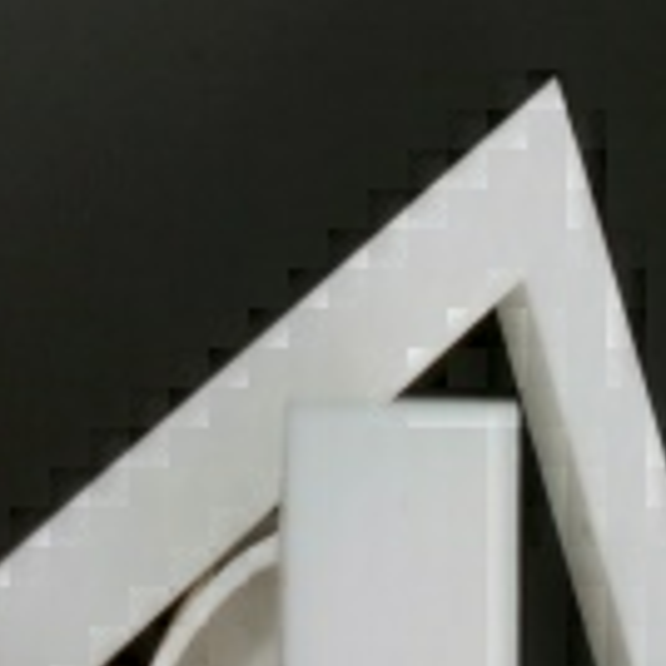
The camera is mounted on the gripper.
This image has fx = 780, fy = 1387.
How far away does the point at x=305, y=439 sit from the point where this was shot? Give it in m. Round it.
0.12 m

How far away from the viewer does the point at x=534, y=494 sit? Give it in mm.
215 mm

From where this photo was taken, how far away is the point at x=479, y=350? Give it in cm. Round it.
21 cm

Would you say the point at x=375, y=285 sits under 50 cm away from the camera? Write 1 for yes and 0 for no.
1

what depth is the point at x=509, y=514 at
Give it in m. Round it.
0.13 m

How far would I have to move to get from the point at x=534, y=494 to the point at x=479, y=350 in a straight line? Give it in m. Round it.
0.03 m

